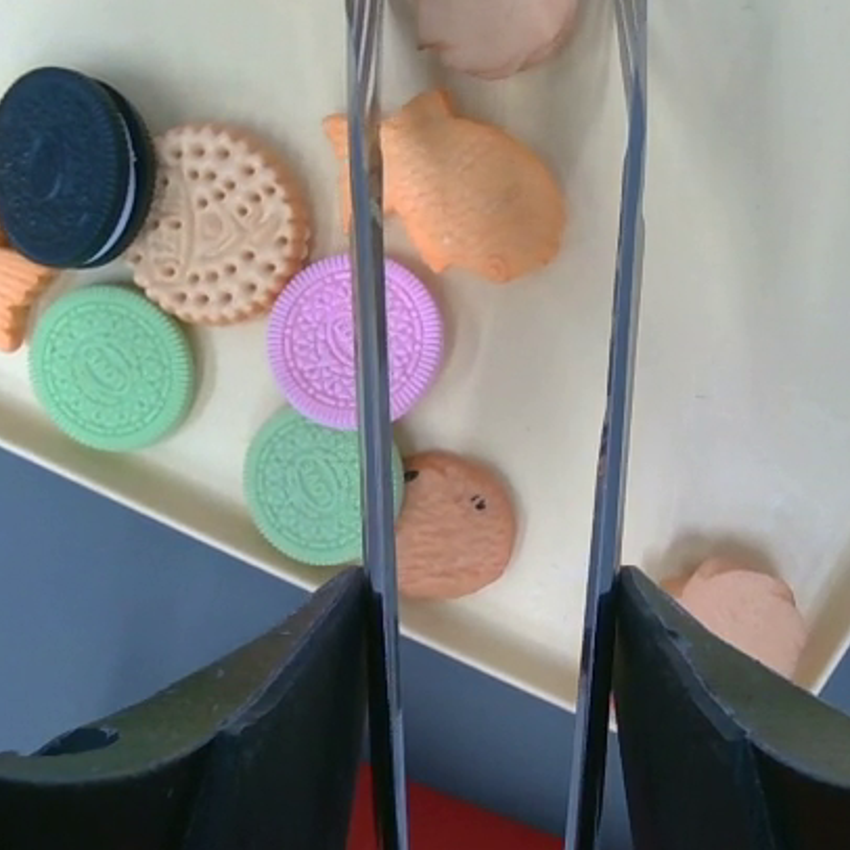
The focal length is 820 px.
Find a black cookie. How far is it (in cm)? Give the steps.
Location: (72, 162)
Edges: (71, 72), (71, 266)
Size in pixels = 266 - 72 = 194 px
Actual size ~ 4.4 cm
Distance from the camera = focal length * actual size / size in pixels = 820 * 4.4 / 194 = 18.6 cm
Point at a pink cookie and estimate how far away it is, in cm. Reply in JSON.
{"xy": [312, 361], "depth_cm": 20.5}
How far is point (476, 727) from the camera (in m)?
0.245
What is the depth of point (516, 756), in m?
0.247
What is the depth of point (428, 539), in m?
0.221
